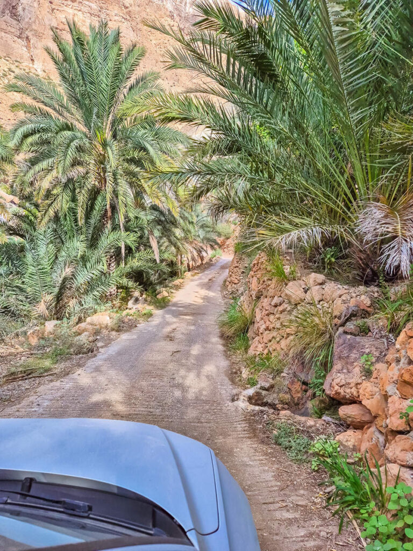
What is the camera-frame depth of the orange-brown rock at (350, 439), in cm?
274.8
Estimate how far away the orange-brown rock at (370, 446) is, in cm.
246.2
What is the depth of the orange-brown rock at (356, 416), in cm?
287.5
